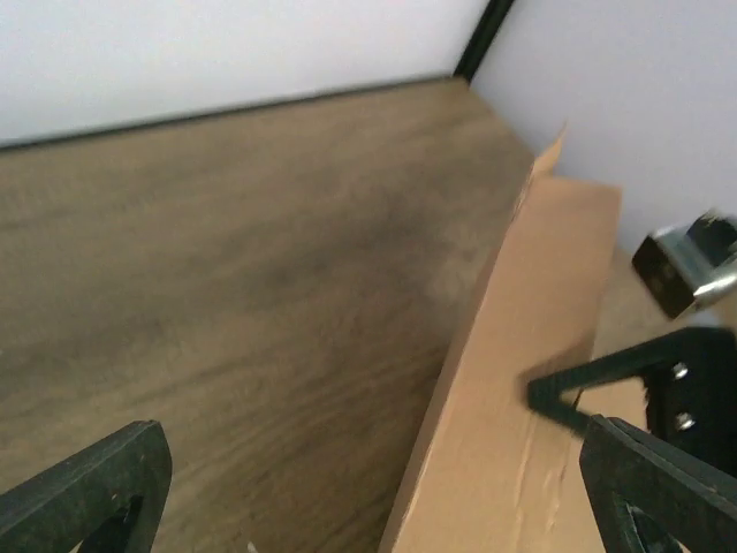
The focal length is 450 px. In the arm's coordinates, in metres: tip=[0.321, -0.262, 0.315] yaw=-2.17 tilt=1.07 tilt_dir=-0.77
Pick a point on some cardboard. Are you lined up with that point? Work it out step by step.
Cardboard: at (481, 484)
Spot straight below the gripper: (256, 551)
Gap right in the image ~ 0.079 m
Gap up in the image ~ 0.013 m
Image right, in the arm's axes = (cos(yaw), sin(yaw)) = (cos(-2.17), sin(-2.17)) = (-0.564, -0.826)
Image up, in the arm's axes = (-sin(yaw), cos(yaw)) = (0.826, -0.564)
Move = gap right * image right + gap up * image up = 0.079 * (-0.564, -0.826) + 0.013 * (0.826, -0.564) = (-0.034, -0.073) m
Goal = tip + move = (0.321, -0.262) + (-0.034, -0.073) = (0.287, -0.335) m
Length of the move = sqrt((-0.034)**2 + (-0.073)**2) = 0.081 m
Lined up (within 0.02 m)? 0.081 >= 0.02, so no
